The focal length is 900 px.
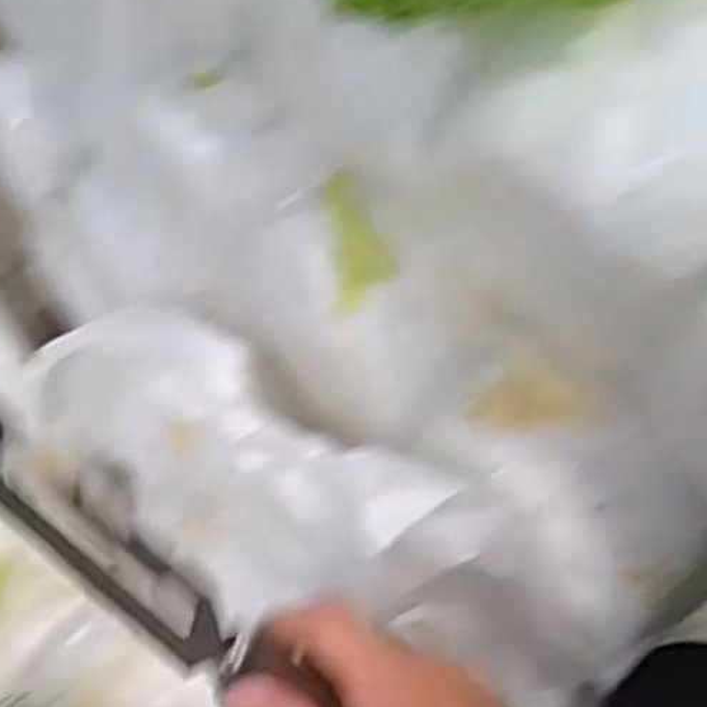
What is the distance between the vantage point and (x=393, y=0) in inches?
14.97

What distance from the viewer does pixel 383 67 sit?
1.527 ft

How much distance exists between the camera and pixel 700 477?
0.457m

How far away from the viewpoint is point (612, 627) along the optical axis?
1.563ft

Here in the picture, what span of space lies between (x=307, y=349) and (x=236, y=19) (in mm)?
208

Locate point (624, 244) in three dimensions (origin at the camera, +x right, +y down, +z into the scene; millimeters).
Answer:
(117, -47, 391)

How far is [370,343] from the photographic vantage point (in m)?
0.516

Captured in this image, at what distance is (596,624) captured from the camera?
18.84 inches

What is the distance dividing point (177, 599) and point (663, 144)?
27.9 cm

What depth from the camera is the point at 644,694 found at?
54.4cm

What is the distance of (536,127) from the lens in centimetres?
40.4

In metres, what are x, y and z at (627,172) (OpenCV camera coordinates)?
(0.120, -0.080, 0.394)

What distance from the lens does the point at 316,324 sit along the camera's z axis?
1.783 ft

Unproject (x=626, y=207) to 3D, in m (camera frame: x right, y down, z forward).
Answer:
(0.118, -0.064, 0.391)
